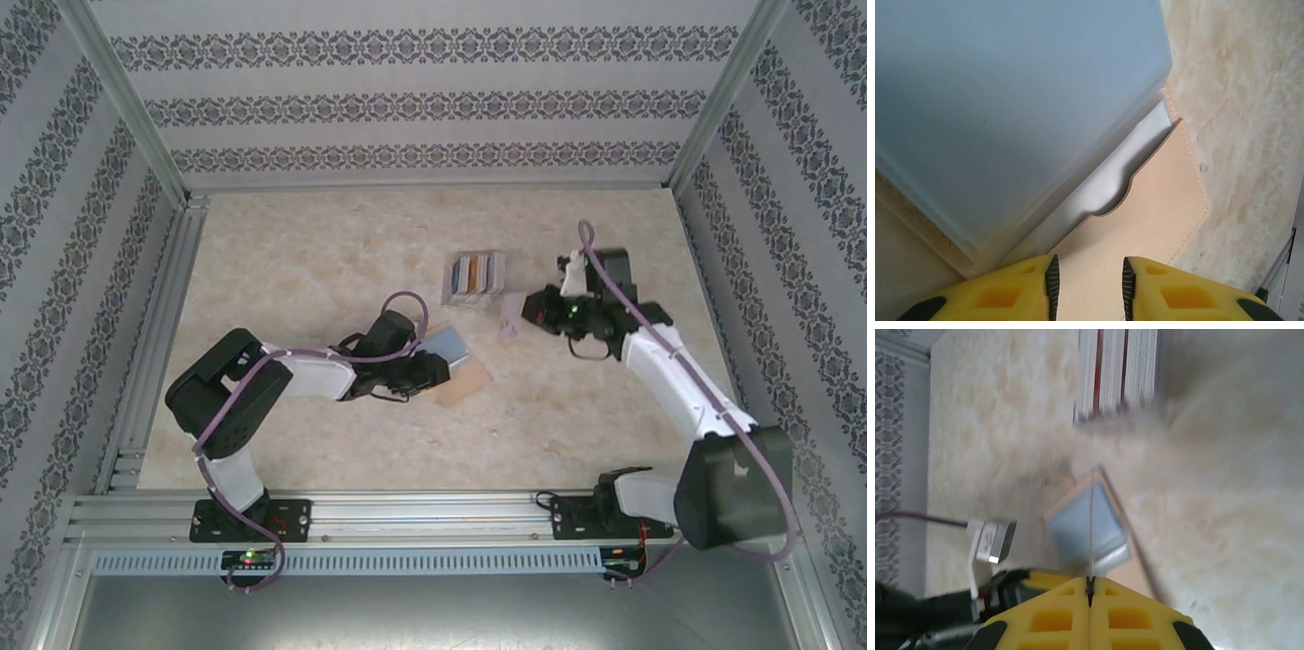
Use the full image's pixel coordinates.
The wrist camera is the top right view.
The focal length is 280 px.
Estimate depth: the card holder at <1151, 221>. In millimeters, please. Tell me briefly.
The estimated depth of the card holder at <1151, 221> from the camera is 132 millimeters.

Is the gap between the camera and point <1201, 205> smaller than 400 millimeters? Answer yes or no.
Yes

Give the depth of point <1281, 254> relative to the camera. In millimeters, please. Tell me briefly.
Point <1281, 254> appears at a camera distance of 491 millimeters.

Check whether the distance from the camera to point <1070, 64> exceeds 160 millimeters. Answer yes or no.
No

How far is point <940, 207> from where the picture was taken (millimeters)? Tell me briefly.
Point <940, 207> appears at a camera distance of 67 millimeters.

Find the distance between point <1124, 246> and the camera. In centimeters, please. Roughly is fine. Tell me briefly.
The estimated depth of point <1124, 246> from the camera is 12 centimeters.

